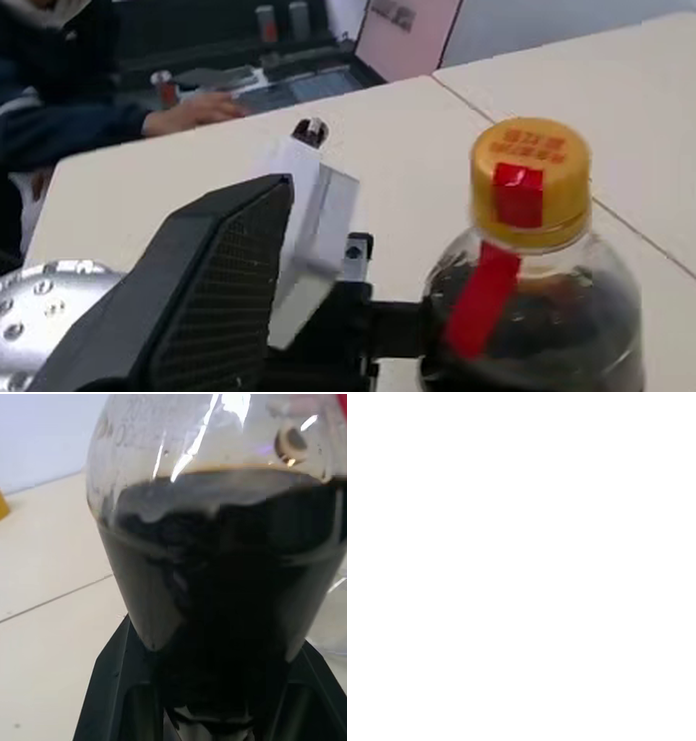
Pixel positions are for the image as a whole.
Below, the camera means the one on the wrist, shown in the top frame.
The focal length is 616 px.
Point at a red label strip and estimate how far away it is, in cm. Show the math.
Position in the image: (487, 299)
Endpoints: (462, 294), (501, 311)
Apparent size = √((501 - 462)² + (311 - 294)²) = 43 px
True size ≈ 1.1 cm
Depth = focal length × true size / apparent size = 616 × 1.1 / 43 = 15.8 cm
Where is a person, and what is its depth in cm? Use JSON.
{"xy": [27, 25], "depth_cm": 96.2}
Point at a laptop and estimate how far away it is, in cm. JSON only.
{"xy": [389, 25], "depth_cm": 103.0}
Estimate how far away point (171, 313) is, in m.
0.06
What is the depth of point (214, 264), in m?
0.07
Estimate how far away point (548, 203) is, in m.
0.14
